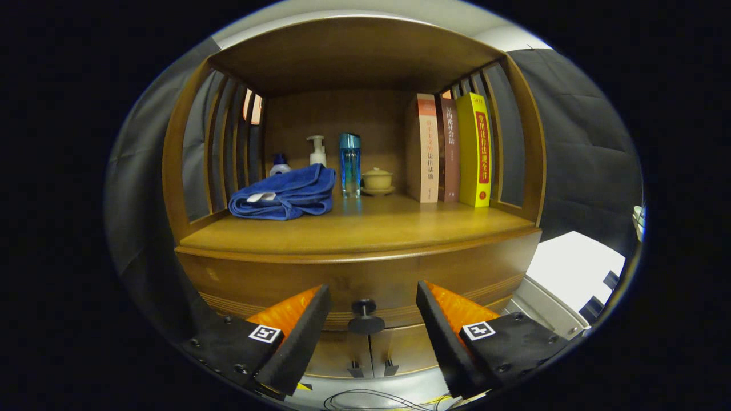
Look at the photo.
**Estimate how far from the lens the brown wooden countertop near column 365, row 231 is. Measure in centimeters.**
22.0 cm

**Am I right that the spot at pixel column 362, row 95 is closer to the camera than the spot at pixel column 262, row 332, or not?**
no

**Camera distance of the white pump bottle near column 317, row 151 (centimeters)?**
44.5 cm

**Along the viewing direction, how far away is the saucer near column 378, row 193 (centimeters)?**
44.9 cm

